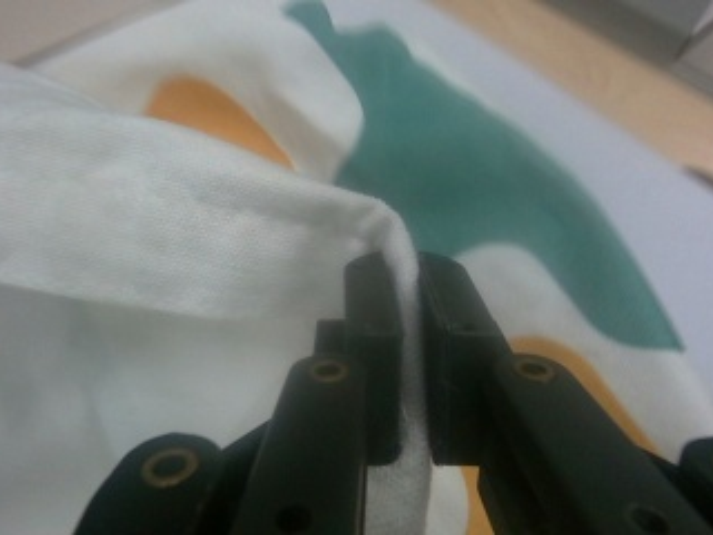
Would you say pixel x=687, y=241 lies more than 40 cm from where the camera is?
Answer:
No.
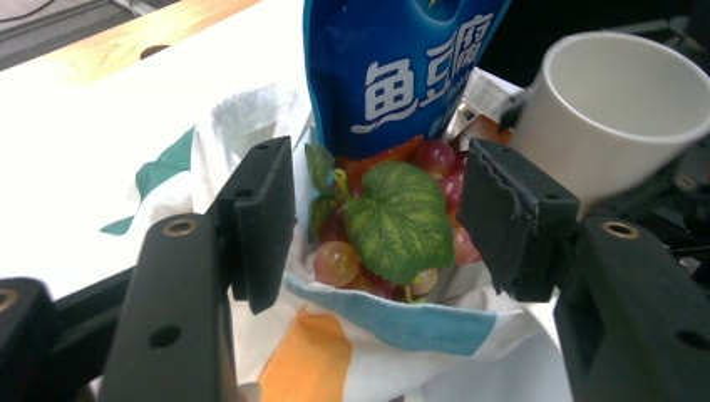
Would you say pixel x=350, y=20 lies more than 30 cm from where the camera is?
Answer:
No.
